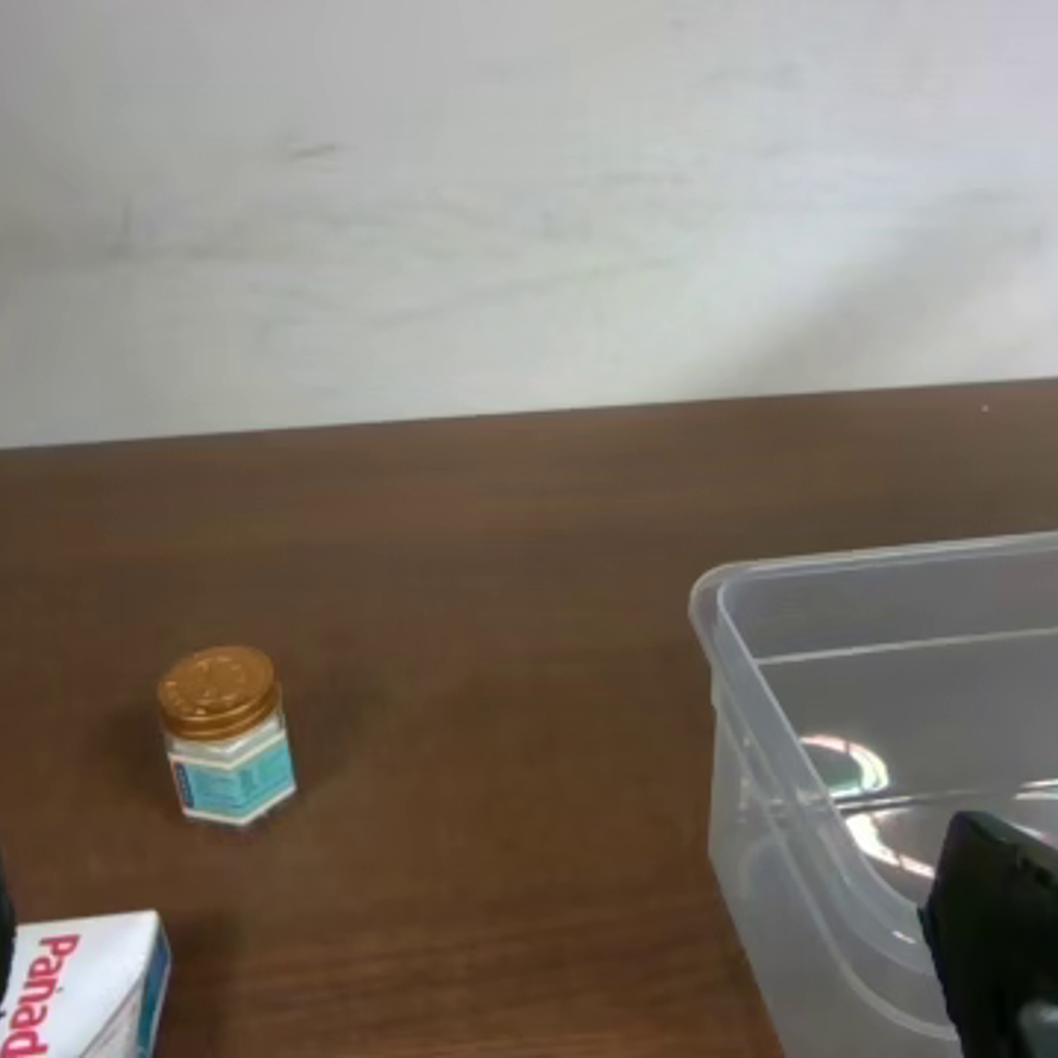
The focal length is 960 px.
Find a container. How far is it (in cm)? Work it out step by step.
Location: (218, 692)
Endpoints: (212, 651), (240, 825)
Apparent size = sqrt((240 - 212)^2 + (825 - 651)^2) = 176 px
Physical size: about 5.9 cm
Depth = focal length * physical size / apparent size = 960 * 5.9 / 176 = 32.2 cm
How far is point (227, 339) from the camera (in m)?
0.593
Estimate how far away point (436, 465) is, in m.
0.567
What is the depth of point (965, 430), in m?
0.585
